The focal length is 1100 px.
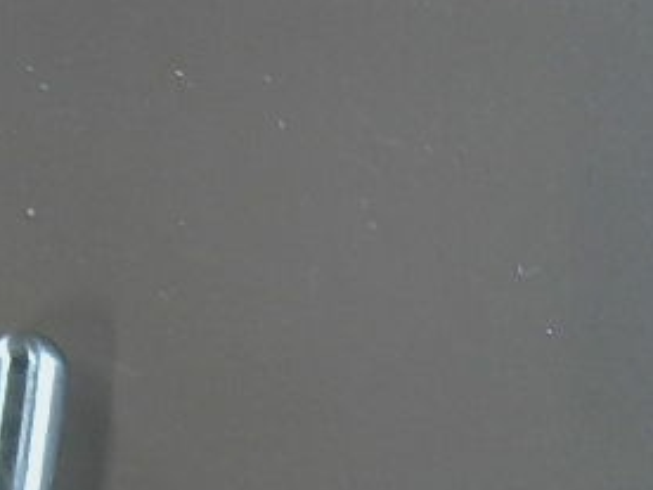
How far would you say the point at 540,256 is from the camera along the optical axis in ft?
1.073

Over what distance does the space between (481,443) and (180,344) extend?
9.1 centimetres

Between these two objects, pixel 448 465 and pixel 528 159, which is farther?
pixel 528 159

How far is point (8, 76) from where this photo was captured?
0.321 metres

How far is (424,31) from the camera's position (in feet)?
1.107

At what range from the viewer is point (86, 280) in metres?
0.312

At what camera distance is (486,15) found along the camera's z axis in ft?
1.117

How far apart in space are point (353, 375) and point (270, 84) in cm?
8.9

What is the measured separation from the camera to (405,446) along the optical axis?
0.312m

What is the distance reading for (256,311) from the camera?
31.5cm

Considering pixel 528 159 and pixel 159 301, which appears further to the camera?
pixel 528 159

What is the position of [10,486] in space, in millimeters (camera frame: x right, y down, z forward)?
(-82, 63, 280)

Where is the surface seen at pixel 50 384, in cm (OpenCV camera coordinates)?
(-7.3, 3.7, 28.8)

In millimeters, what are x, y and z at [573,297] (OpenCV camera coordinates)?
(73, 15, 326)

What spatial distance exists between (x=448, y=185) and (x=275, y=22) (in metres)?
0.071

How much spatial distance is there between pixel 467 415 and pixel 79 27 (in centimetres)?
16.0

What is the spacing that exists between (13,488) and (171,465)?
0.045 metres

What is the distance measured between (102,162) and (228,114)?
39mm

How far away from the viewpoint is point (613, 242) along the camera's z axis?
0.330m

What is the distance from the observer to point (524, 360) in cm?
32.0
